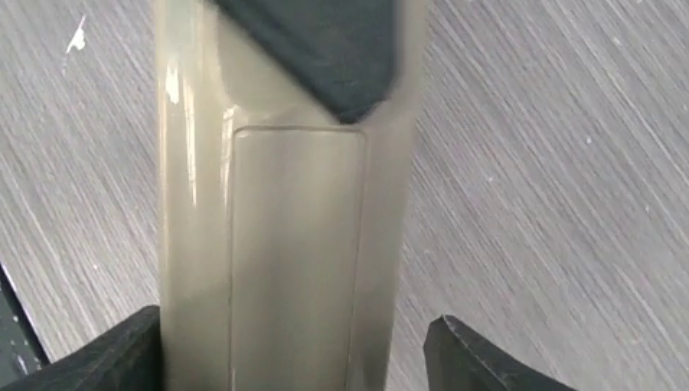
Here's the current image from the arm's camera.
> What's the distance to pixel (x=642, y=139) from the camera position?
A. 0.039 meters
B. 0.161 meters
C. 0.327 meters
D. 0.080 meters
C
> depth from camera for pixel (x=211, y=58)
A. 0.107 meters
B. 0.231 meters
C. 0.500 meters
A
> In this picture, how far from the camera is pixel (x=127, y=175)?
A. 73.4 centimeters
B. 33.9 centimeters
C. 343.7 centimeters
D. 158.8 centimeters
B
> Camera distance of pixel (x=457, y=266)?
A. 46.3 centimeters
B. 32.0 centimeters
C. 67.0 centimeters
B
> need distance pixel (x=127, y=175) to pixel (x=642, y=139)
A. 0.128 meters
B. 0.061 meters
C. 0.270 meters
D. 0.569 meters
C
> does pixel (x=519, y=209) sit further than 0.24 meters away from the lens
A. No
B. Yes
B
